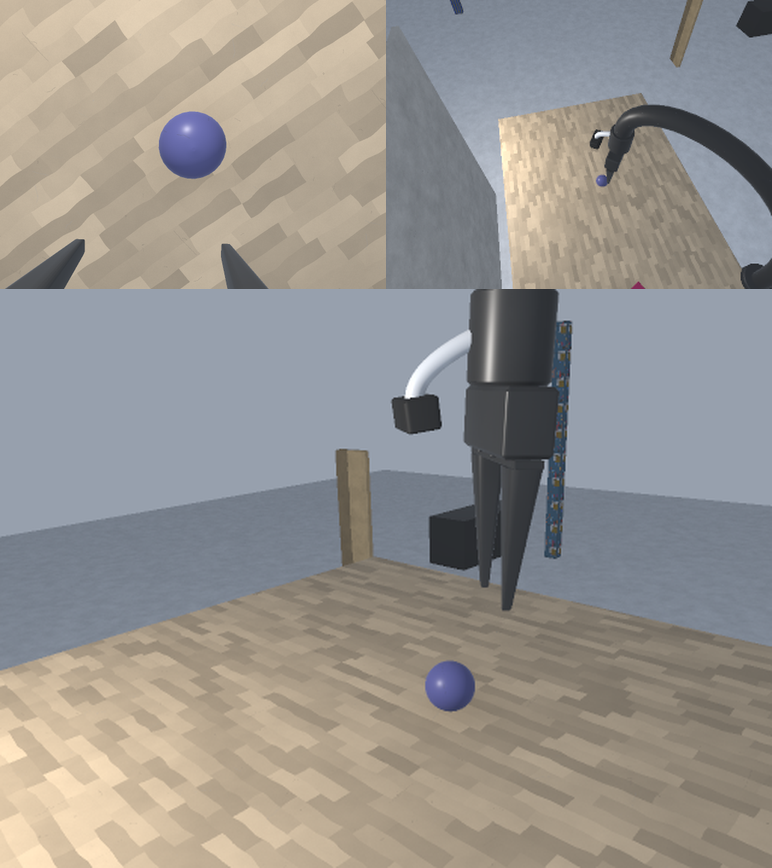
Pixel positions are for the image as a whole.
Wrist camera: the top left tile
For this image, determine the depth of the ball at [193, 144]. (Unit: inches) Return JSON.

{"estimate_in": 7.6}

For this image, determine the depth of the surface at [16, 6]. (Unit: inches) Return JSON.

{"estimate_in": 8.7}

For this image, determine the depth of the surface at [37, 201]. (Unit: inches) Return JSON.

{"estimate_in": 9.3}

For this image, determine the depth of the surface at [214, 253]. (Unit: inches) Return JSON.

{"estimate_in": 9.7}

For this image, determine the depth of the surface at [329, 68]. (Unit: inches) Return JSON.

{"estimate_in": 9.2}

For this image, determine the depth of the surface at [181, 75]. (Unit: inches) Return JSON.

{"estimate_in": 9.1}

